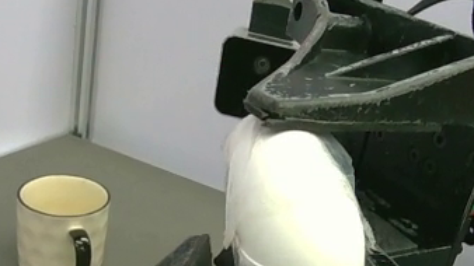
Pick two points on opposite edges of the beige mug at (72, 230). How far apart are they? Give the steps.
Actual size ≈ 8.4 cm
Edges: (17, 230), (105, 230)
Apparent size = 105 − 17 = 88 px
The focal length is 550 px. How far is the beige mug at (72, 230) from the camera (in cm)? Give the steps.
Depth = focal length × actual size ÷ apparent size = 550 × 8.4 ÷ 88 = 52.5 cm
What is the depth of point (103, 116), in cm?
95.6
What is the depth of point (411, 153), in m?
0.190
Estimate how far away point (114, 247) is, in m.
0.641
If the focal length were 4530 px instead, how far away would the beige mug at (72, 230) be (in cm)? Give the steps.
Depth = focal length × actual size ÷ apparent size = 4530 × 8.4 ÷ 88 = 432.4 cm
